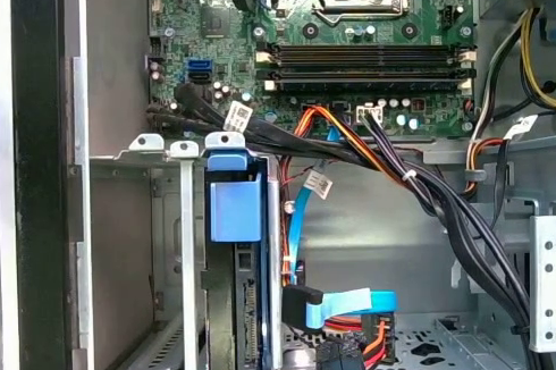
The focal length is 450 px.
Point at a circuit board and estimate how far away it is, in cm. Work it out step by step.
Position in the image: (196, 24)
Edge pixels: (150, 23), (472, 23)
Apparent size = 472 − 150 = 322 px
Actual size ≈ 24.4 cm
Depth = focal length × actual size / apparent size = 450 × 24.4 / 322 = 34.1 cm
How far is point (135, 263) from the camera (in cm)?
30.4
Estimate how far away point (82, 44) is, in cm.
18.4
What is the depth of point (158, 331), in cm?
30.4
